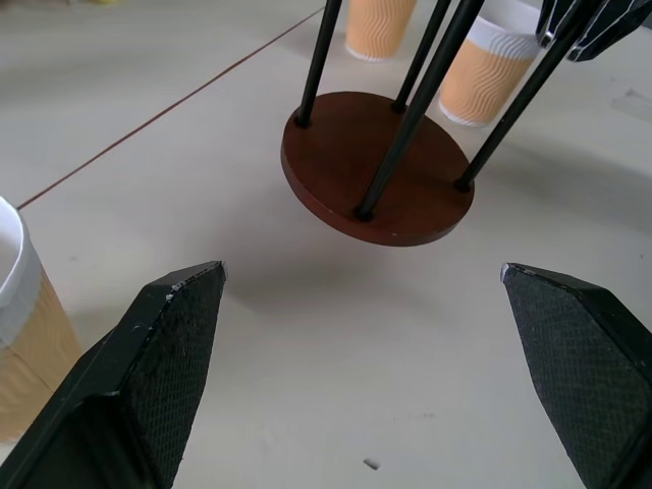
the point at [435, 442] depth:
0.181 m
the point at [395, 152] depth from viewpoint:
0.151 m
the point at [156, 336] z distance from camera:
0.064 m
depth reading for the point at [220, 279]:
0.098 m
the point at [478, 59] camera depth:
0.303 m
Distance (the point at [395, 152], the point at [435, 442]):
0.130 m
